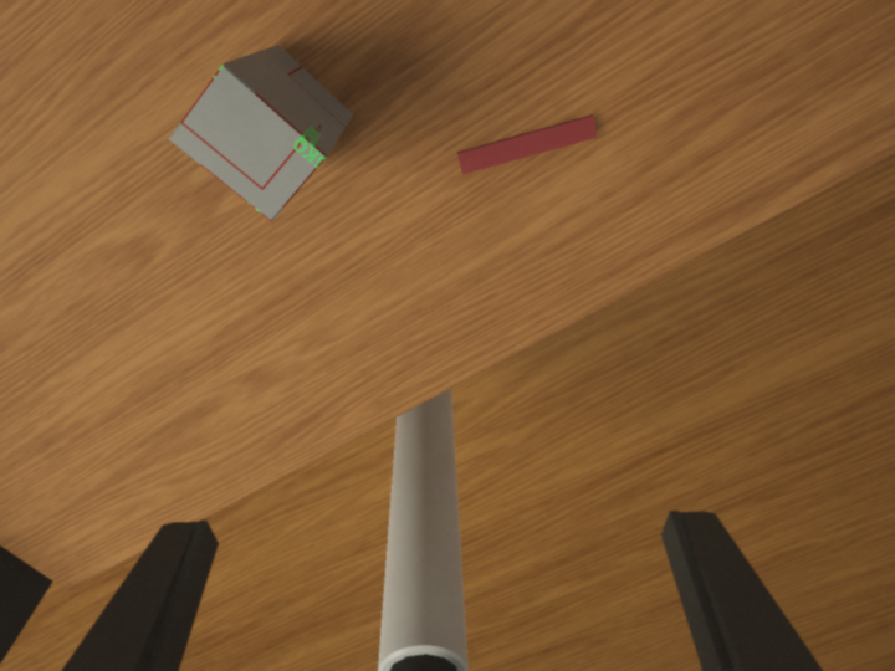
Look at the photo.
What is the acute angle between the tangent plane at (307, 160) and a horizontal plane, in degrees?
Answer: about 0°
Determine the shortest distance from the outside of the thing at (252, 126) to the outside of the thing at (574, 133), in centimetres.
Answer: about 6.4cm
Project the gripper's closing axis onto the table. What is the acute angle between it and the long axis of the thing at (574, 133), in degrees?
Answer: about 13°
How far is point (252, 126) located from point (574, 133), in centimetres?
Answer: about 19.0cm
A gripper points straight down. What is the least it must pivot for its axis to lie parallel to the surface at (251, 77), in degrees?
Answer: about 0°
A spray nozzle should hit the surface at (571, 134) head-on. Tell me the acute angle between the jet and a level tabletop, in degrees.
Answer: about 90°
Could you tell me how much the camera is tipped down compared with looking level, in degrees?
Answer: about 60°
